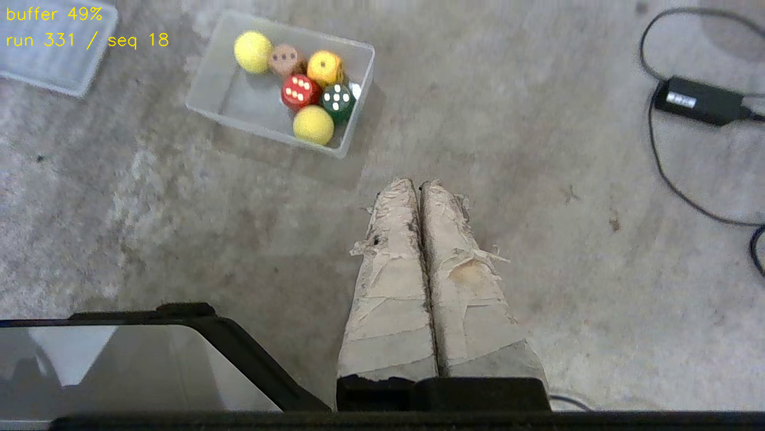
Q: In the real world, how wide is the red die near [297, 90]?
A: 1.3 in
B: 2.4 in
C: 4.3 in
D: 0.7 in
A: B
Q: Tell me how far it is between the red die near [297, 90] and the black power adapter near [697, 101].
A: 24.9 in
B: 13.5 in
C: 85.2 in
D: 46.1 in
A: A
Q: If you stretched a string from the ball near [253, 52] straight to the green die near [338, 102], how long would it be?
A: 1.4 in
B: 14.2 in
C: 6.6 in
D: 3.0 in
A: C
